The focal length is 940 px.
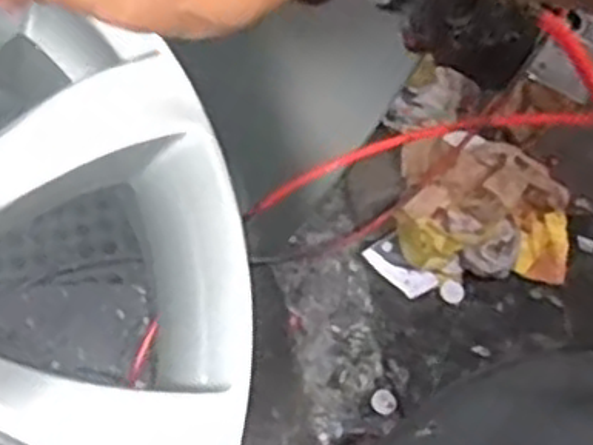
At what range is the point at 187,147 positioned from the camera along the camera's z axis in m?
0.47

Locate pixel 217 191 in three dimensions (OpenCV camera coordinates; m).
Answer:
(-0.039, -0.015, 0.461)

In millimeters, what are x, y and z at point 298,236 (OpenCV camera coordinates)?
(2, 22, 1529)

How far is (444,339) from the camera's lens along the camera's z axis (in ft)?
5.08

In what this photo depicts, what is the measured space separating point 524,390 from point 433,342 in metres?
1.17

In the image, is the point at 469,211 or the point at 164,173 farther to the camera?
the point at 469,211

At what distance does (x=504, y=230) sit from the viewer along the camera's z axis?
158.6 cm

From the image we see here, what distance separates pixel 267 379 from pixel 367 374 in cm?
16.5

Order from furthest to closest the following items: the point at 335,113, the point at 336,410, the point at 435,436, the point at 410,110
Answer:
the point at 410,110, the point at 336,410, the point at 335,113, the point at 435,436

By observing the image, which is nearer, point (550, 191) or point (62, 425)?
point (62, 425)

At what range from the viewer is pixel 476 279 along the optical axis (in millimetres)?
1572

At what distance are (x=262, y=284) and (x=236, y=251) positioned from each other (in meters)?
1.04

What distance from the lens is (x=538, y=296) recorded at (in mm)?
1595

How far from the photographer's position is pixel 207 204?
0.46 m

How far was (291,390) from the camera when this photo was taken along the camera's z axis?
1450 mm

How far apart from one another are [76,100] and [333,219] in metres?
1.17

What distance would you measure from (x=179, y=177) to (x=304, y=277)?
41.45 inches

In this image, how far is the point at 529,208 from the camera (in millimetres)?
1586

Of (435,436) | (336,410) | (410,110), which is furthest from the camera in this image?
(410,110)

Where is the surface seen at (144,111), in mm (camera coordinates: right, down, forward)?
(-75, -55, 460)

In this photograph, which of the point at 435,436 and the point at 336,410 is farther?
the point at 336,410

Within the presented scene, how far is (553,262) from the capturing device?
5.268ft

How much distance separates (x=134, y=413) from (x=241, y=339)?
58 millimetres
